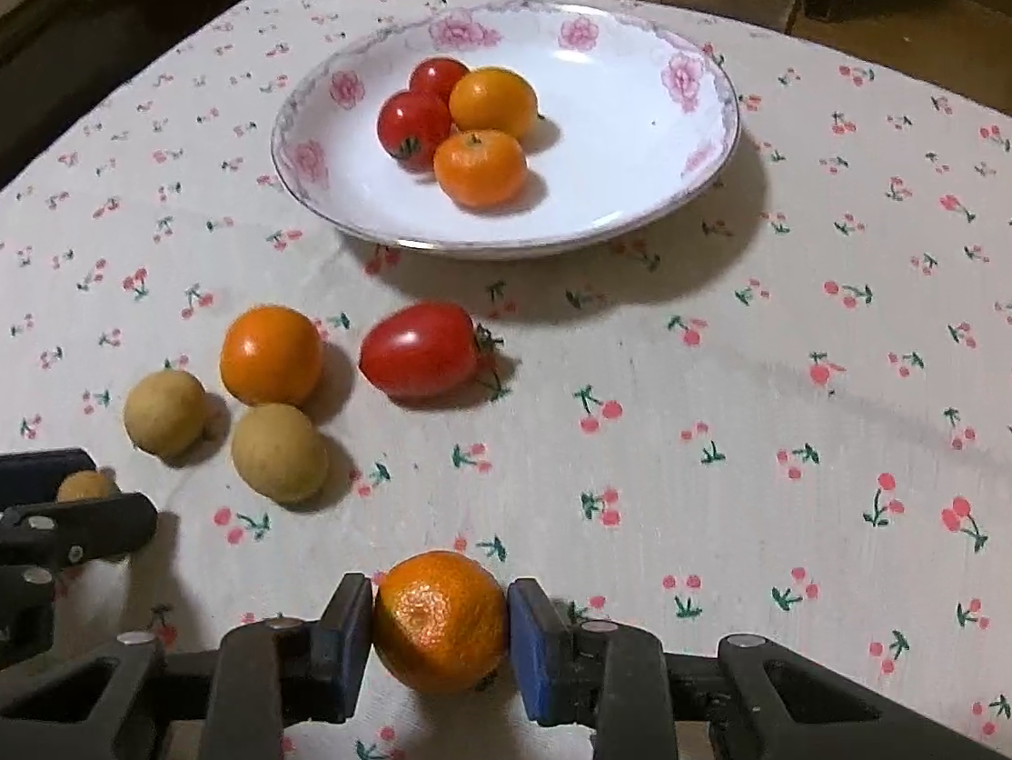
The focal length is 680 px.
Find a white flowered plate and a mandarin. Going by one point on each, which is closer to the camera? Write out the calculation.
White flowered plate: at (611, 166), depth ≈ 25.1 cm
Mandarin: at (441, 622), depth ≈ 13.2 cm
Compare the depths: 13.2 < 25.1
Answer: mandarin
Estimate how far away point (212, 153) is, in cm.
31.1
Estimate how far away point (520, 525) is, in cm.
19.2
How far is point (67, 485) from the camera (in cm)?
19.7
